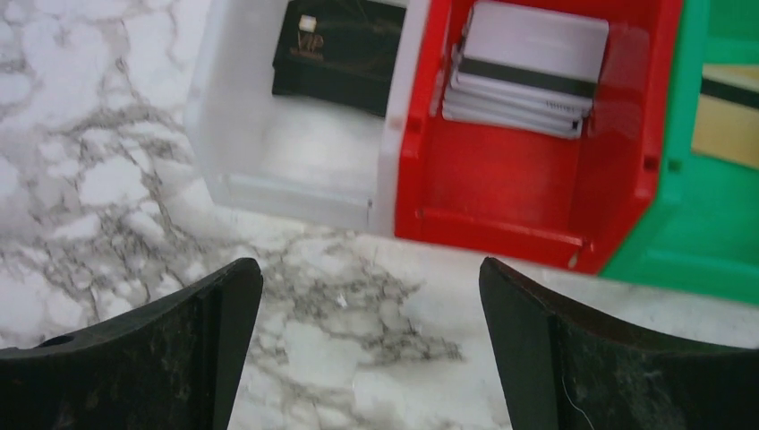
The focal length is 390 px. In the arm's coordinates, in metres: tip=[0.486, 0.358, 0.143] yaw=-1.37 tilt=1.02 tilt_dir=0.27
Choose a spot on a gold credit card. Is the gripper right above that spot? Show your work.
Gold credit card: at (726, 133)
Where the gripper would land: (396, 269)
Error right in the picture ~ 0.215 m
Error up in the picture ~ 0.083 m
Picture right, in the arm's axes = (cos(yaw), sin(yaw)) = (cos(-1.37), sin(-1.37)) = (0.199, -0.980)
Picture up, in the arm's axes = (-sin(yaw), cos(yaw)) = (0.980, 0.199)
Move = error right * picture right + error up * picture up = 0.215 * (0.199, -0.980) + 0.083 * (0.980, 0.199) = (0.124, -0.194) m
New position = tip + move = (0.486, 0.358) + (0.124, -0.194) = (0.610, 0.164) m
Length of the move = sqrt(0.124**2 + (-0.194)**2) = 0.230 m
Lined up (within 0.02 m)? 0.230 >= 0.02, so no
